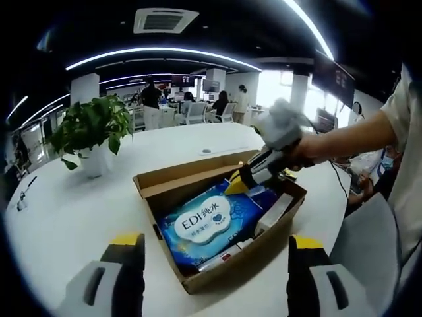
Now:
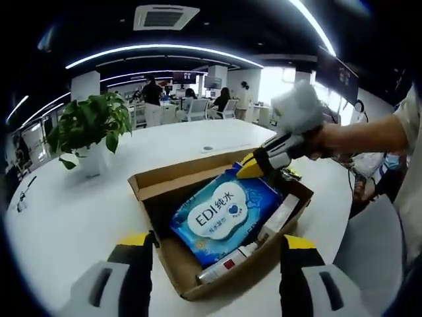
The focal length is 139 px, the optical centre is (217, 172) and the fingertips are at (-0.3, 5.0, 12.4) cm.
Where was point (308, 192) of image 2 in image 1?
[302, 191]
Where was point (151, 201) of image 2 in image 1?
[153, 199]
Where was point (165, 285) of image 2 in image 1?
[166, 276]
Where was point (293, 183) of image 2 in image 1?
[288, 183]
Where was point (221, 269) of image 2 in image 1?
[218, 261]
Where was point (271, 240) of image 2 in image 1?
[266, 232]
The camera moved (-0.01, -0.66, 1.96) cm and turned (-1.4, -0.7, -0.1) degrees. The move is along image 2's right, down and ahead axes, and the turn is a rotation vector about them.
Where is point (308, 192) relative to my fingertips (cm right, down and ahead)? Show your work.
In image 1: (302, 191)
Lens distortion: too large to triangulate
Estimated depth ≈ 24.6 cm
Right of the camera ≈ 19.0 cm
Down from the camera ≈ 4.3 cm
Offset = (right, down, depth) − fingertips = (19.0, 4.3, 24.6) − (-0.3, 5.0, 12.4) = (19.3, -0.7, 12.2) cm
Between the fingers? no
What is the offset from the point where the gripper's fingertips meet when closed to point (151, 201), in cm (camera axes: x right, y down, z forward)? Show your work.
In image 1: (153, 199)
Lens distortion: small
With the camera's turn undone = (153, 199) rotated by (1.4, 0.7, 0.1) degrees = (155, 195)
Disparity in y = 195 − 201 = -6 px, too small to triangulate
Estimated depth ≈ 20.2 cm
Right of the camera ≈ -10.7 cm
Down from the camera ≈ 4.7 cm
Offset = (right, down, depth) − fingertips = (-10.7, 4.7, 20.2) − (-0.3, 5.0, 12.4) = (-10.4, -0.3, 7.8) cm
Between the fingers? no
